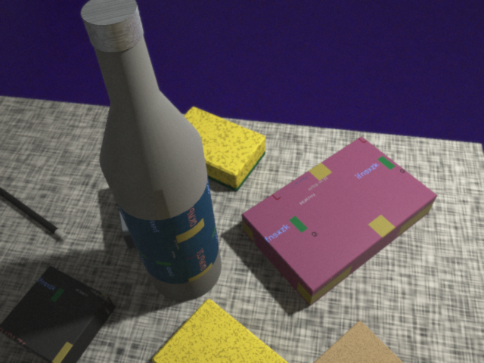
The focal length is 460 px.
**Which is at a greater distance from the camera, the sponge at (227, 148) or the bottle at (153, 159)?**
the sponge

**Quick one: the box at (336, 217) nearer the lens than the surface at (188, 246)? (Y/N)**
N

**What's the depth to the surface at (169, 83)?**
209.2 cm

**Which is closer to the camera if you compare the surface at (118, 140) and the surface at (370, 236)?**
the surface at (118, 140)

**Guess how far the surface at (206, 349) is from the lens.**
40.1 cm

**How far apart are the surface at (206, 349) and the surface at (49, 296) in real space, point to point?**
16.4 cm

